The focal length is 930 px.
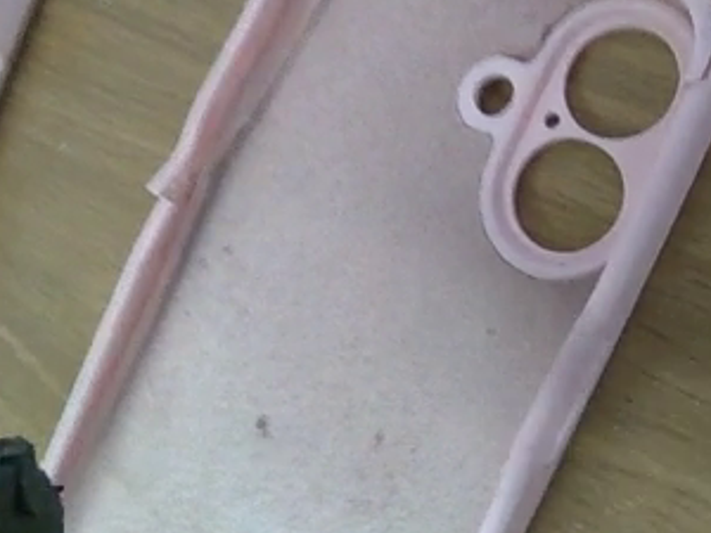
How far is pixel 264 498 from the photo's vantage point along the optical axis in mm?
153

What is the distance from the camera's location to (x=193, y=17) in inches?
6.69

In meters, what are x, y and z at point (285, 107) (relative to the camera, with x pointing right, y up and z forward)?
(-0.012, 0.027, 0.157)

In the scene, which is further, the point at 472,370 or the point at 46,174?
the point at 46,174

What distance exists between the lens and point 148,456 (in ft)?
0.546

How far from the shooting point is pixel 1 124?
194 millimetres

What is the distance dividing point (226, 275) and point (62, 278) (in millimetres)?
39

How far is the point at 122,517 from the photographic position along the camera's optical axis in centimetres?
16.8

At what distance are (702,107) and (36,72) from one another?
133 millimetres

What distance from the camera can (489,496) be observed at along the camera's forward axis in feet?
0.438

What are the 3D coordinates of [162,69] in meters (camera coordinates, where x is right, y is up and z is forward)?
(-0.036, 0.037, 0.173)

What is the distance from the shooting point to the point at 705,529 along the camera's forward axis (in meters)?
0.118

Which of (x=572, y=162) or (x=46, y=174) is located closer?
(x=572, y=162)

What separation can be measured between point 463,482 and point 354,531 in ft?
0.065

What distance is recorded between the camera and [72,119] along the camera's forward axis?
7.23 inches

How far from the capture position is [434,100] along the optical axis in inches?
5.61

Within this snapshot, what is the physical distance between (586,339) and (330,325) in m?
0.042

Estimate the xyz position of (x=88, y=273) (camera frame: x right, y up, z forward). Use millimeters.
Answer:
(-49, -1, 178)

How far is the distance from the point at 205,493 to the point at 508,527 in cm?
5.4

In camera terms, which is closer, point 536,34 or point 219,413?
point 536,34

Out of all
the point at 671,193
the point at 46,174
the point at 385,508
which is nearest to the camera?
the point at 671,193

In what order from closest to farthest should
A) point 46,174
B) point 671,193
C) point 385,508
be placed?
point 671,193
point 385,508
point 46,174

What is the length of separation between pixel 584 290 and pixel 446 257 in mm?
22
